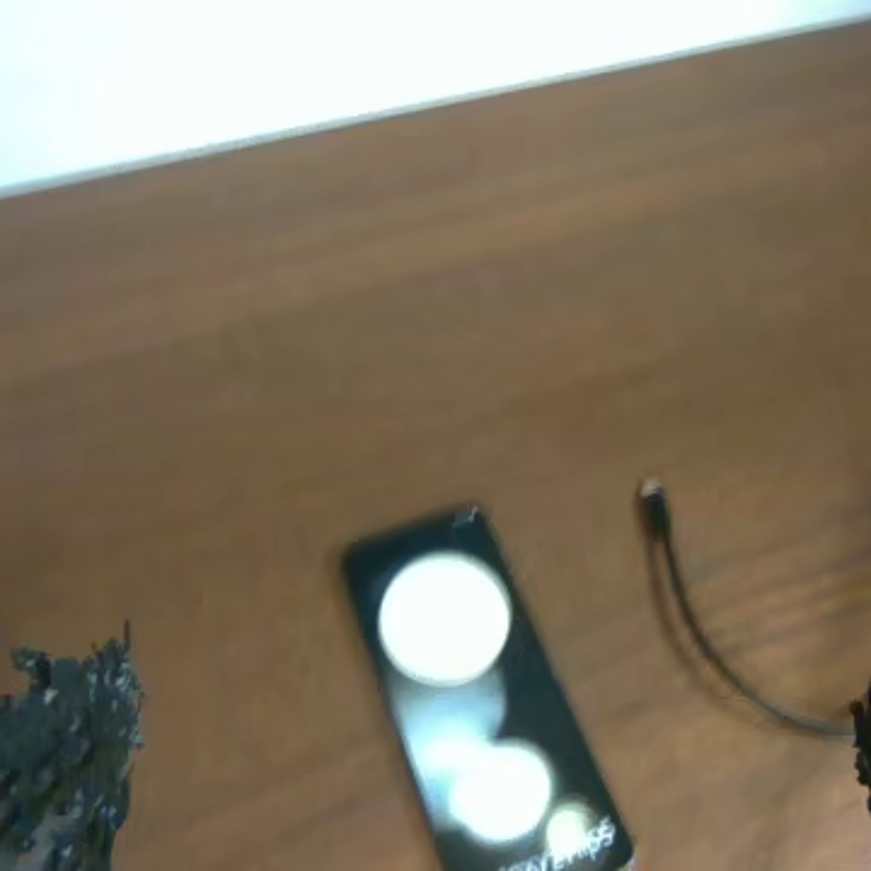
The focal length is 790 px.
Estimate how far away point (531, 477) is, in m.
0.392
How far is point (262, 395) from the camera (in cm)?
40.8
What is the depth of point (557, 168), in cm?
52.0
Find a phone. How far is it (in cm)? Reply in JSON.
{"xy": [521, 811], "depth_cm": 30.3}
